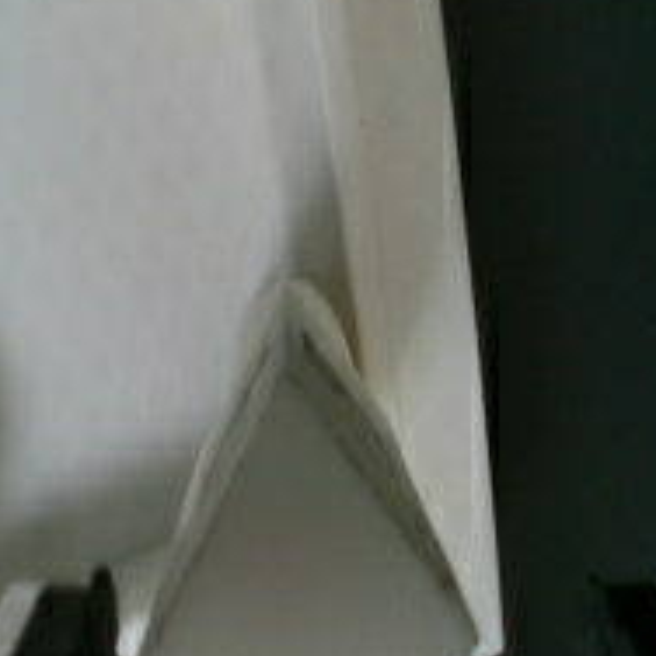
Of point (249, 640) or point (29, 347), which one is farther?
point (29, 347)

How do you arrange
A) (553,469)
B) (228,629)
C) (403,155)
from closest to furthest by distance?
(228,629) < (403,155) < (553,469)

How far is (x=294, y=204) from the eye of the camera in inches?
5.98

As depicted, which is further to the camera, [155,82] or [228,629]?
[155,82]

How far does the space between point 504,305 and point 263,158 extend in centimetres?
7.3

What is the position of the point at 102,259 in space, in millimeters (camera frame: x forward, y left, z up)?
(150, 62, 11)

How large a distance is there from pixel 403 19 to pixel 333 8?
1.5 cm

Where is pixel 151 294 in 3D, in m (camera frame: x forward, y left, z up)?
(0.152, 0.049, 0.005)

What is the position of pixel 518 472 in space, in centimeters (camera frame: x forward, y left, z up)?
(16.7, -5.7, -2.4)

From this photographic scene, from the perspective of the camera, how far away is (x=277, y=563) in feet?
0.217

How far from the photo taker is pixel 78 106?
145mm

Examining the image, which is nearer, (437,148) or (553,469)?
(437,148)

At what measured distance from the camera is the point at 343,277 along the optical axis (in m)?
0.155

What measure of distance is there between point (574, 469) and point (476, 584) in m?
0.049

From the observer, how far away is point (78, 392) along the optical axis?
0.153 metres

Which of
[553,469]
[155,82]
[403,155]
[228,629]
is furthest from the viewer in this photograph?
[553,469]

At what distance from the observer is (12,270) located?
14.8cm

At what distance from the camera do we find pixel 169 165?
0.148 m

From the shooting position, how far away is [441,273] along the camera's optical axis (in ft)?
0.424

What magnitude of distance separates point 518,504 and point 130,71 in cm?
13.1

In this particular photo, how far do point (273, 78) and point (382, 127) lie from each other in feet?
0.123

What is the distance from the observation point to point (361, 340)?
0.133 m

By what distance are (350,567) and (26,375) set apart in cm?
12.2
